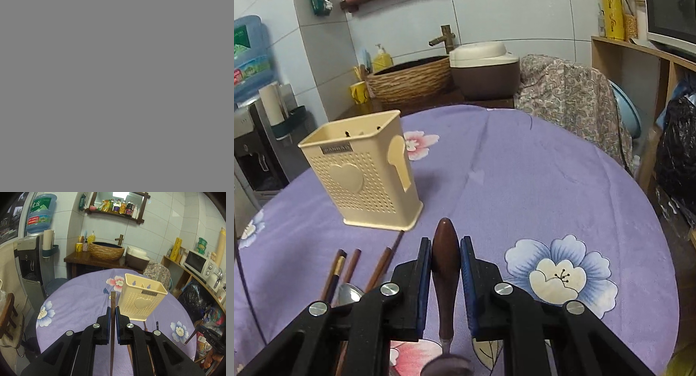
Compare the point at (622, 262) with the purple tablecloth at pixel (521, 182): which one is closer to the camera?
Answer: The point at (622, 262).
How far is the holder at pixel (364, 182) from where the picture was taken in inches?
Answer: ~11.1 in.
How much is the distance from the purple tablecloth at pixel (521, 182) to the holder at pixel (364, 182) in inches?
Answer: ~9.5 in.
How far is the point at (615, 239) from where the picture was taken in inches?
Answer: ~10.2 in.
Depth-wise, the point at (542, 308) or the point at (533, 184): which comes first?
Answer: The point at (542, 308).
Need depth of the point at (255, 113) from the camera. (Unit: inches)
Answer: ~24.4 in.
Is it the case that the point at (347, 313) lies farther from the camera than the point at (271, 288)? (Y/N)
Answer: N.
